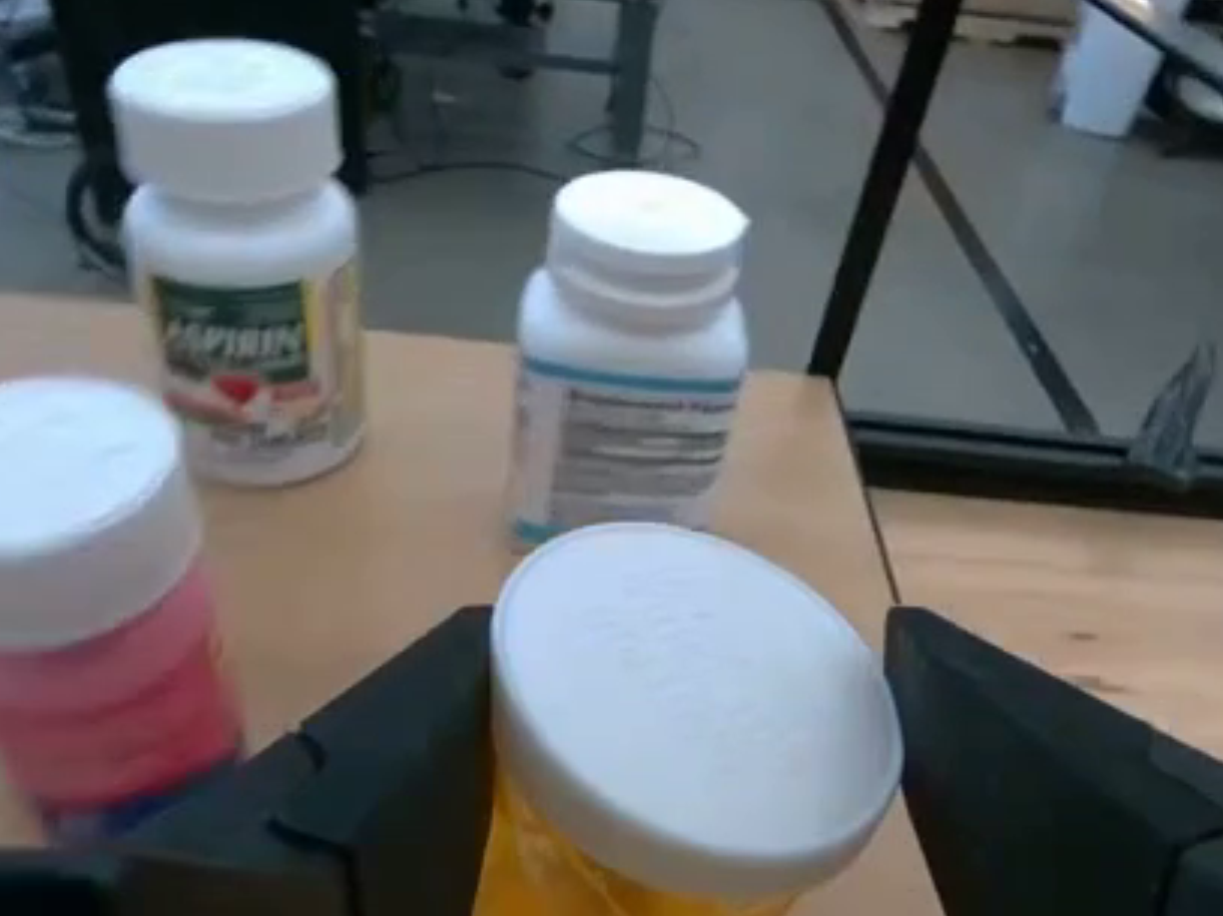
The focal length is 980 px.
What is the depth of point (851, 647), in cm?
10.7
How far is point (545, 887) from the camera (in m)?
0.098
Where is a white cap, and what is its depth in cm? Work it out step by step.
Pixel: (692, 719)
Edges: (493, 616), (883, 811)
Size in pixels = sqrt((883 - 493)^2 + (811 - 616)^2) = 436 px
Actual size ≈ 4.2 cm
Depth = focal length * actual size / size in pixels = 980 * 4.2 / 436 = 9.4 cm
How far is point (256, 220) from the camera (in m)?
0.206
